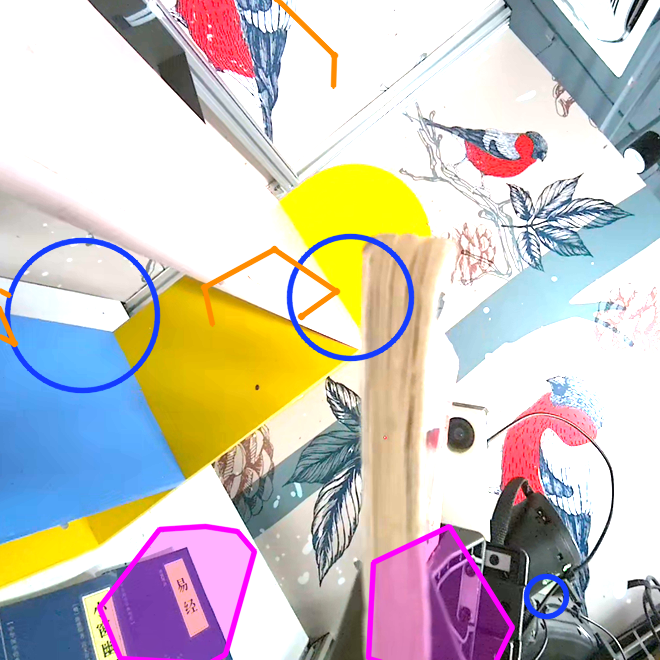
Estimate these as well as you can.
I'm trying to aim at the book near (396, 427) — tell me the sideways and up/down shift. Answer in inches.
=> The planar move that aligns the end effector with the book near (396, 427) is 0.1 inches to the right and 1.7 inches up.
